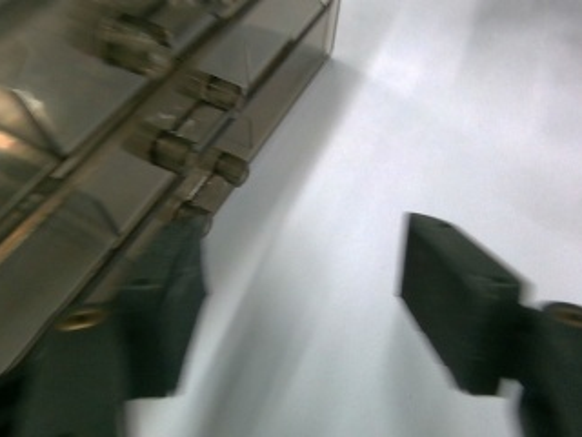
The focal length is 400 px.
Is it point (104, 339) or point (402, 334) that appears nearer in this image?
point (104, 339)

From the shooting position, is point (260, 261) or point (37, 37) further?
point (260, 261)

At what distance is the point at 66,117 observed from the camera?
0.253ft

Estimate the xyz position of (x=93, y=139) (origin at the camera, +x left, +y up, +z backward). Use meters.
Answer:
(0.044, 0.018, -0.086)

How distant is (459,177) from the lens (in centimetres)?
17.8

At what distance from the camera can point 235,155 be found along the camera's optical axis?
155mm

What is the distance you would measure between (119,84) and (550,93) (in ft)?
0.709

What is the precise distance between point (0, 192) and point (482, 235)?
0.162 metres

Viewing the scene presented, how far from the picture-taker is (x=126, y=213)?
106 millimetres

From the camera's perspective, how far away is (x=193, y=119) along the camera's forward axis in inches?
4.42

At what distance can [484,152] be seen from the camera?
0.613ft

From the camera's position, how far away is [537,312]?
69 mm

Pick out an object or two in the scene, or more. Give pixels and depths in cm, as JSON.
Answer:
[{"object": "small drawer handles", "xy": [190, 159], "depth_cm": 10.4}]

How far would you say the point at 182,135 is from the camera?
109 millimetres

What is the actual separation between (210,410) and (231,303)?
0.116 feet

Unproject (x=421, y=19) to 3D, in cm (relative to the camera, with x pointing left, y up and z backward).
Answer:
(-7.7, 11.8, -23.8)

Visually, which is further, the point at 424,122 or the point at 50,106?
the point at 424,122

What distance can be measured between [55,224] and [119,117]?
0.093ft
